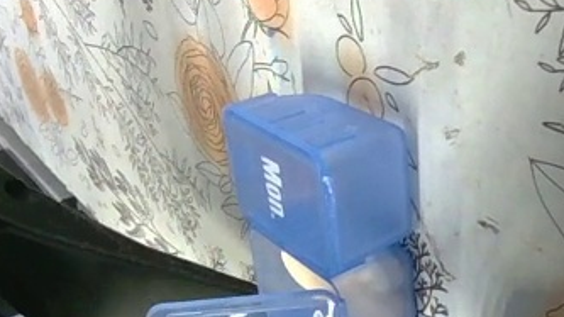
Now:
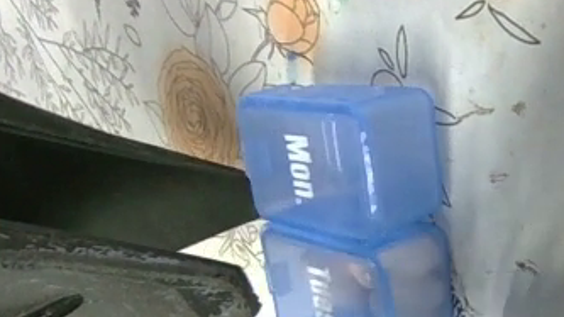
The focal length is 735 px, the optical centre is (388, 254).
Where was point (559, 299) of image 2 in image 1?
[520, 256]
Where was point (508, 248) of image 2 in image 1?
[470, 206]
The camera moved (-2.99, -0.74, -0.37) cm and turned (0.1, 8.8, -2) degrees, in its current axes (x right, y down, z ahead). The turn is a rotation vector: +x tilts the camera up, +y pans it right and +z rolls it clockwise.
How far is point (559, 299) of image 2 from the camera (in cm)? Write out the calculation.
In image 1: (520, 256)
Lens distortion: small
Without the rotation = (520, 256) rotated by (-0.1, -8.8, 2) degrees = (406, 260)
Disparity in x = 406 - 559 = -153 px
Pixels from centre = 406 - 388 = 18 px
Depth = (focal length × move right - pixels from centre × move ahead) / disparity = (735 × (-2.99) - 18 × (-0.37)) / (-153) = (-2197.65 - (-6.66)) / (-153) = -2190.99 / (-153) = 14.3 cm
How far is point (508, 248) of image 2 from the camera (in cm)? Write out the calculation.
In image 1: (470, 206)
Lens distortion: small
Without the rotation = (470, 206) rotated by (-0.1, -8.8, 2) degrees = (358, 208)
Disparity in x = 358 - 508 = -150 px
Pixels from centre = 358 - 388 = -30 px
Depth = (focal length × move right - pixels from centre × move ahead) / disparity = (735 × (-2.99) - (-30) × (-0.37)) / (-150) = (-2197.65 - 11.1) / (-150) = -2208.75 / (-150) = 14.7 cm
